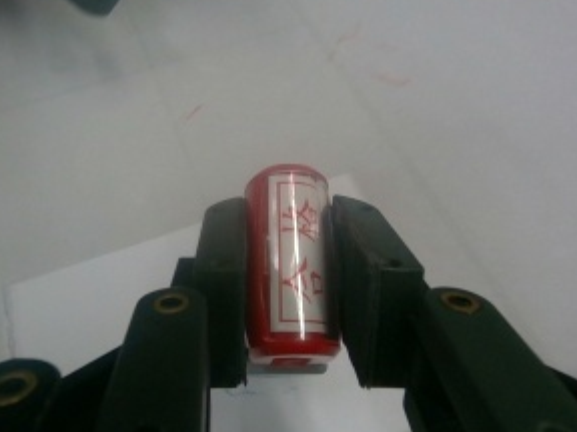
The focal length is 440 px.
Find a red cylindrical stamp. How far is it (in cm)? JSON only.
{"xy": [293, 329], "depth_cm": 8.5}
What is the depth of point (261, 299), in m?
0.09
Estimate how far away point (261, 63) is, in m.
0.23
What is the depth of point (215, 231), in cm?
9.0
